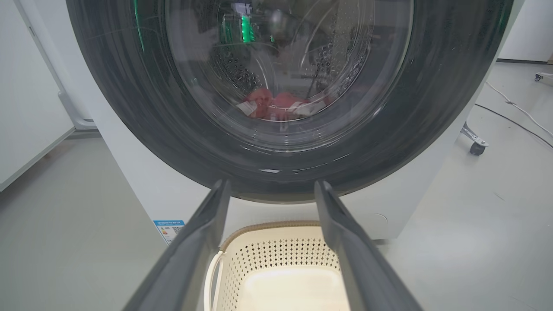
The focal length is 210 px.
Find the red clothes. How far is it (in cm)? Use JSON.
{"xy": [277, 106], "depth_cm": 38.3}
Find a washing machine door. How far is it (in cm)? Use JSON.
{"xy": [129, 107], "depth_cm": 25.0}
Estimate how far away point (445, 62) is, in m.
0.236
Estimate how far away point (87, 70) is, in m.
0.247
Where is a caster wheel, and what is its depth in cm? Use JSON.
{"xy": [475, 146], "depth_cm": 85.0}
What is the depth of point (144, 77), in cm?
25.1
